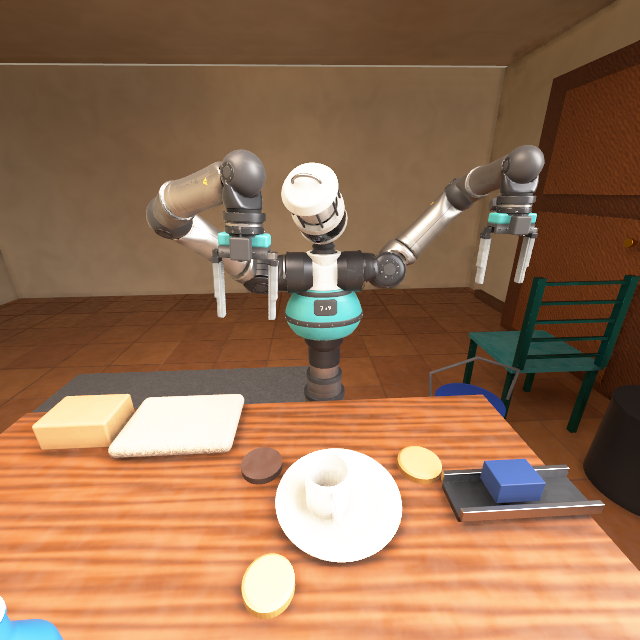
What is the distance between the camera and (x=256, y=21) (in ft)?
8.893

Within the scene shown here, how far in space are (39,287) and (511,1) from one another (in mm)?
6104

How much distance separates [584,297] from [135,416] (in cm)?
291.6

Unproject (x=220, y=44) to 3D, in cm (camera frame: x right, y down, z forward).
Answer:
(-97.1, -268.8, 312.6)

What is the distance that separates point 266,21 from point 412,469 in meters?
3.549

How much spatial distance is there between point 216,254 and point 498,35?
400.8 centimetres

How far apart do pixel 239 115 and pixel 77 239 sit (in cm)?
269.2

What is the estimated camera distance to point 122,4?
2.444 meters

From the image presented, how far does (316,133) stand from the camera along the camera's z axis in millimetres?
3960

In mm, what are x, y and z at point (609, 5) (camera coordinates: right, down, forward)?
(2277, -2473, 2520)

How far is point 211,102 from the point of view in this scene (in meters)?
3.785

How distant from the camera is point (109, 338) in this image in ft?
10.661

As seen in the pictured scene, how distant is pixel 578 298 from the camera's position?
95.55 inches

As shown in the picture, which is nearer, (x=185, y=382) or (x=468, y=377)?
(x=468, y=377)

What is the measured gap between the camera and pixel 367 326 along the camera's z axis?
3.465 m

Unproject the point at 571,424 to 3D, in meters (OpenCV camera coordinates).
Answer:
(1.505, 0.625, 1.917)

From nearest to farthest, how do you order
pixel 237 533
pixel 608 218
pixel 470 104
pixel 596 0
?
pixel 237 533 → pixel 608 218 → pixel 596 0 → pixel 470 104

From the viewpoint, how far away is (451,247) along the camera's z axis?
4.578 meters

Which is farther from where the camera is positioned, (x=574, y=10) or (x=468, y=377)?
(x=574, y=10)

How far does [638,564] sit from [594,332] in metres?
1.542

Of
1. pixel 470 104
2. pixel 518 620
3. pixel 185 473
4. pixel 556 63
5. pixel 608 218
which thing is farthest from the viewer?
pixel 470 104

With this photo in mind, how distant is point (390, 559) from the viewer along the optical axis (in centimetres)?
56.8

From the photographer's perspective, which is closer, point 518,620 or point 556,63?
point 518,620
